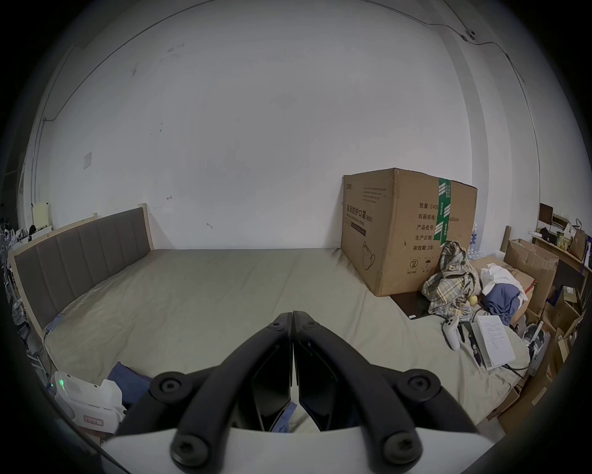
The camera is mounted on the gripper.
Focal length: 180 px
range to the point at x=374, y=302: 60.0cm
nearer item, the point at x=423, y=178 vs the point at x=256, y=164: The point at x=423, y=178
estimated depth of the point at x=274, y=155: 103.4cm
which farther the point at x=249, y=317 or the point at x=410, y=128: The point at x=410, y=128
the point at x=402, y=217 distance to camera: 54.6cm
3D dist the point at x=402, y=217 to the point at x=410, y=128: 99.4cm
